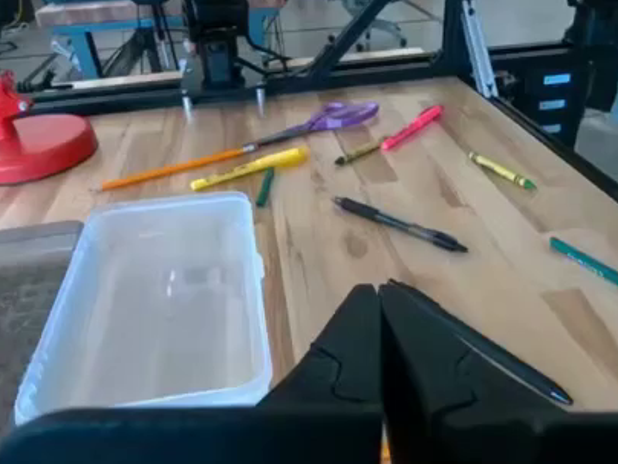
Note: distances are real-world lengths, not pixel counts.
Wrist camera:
The estimated distance from pixel <384, 89> to pixel <286, 225> is 36.2 cm.
The estimated distance from pixel <372, 461> to pixel <107, 6> is 170.1 cm.
The estimated distance from pixel <377, 317> to pixel <435, 389> is 2.4 cm.
From where the picture was taken, pixel <435, 389> is about 6.4 cm away.
Between pixel <107, 6> and pixel <372, 461>, the one that comes first in depth is pixel <372, 461>.
Between pixel <377, 317> and pixel <384, 89>, the greater distance from the camera belongs to pixel <384, 89>.
Pixel <364, 153> is at a depth of 55.8 cm.
The photo places pixel <286, 225> at a depth of 45.4 cm.
